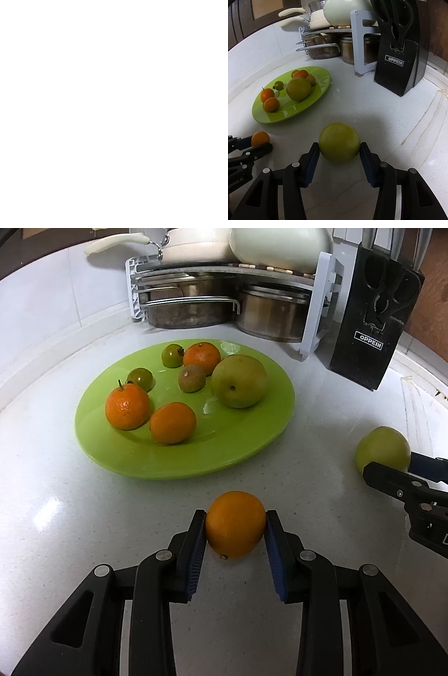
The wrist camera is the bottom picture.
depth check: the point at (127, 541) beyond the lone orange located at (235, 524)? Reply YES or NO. YES
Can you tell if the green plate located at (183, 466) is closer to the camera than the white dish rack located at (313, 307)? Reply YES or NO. YES
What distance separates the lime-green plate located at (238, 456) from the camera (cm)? It's roughly 14.2 cm from the lens.
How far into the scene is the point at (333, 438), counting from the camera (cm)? It's roughly 18.2 cm from the lens.
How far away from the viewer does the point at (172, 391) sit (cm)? 21.2 cm, roughly.
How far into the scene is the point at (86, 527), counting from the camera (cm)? Approximately 12.4 cm.
